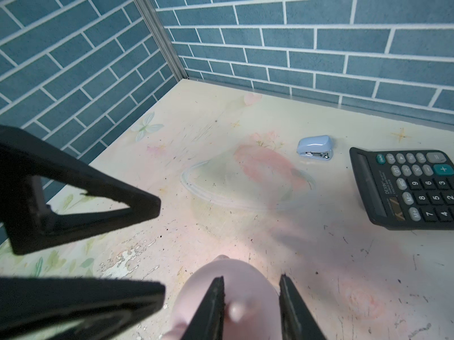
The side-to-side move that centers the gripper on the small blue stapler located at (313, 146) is 12cm right.
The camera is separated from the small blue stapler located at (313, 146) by 34cm.
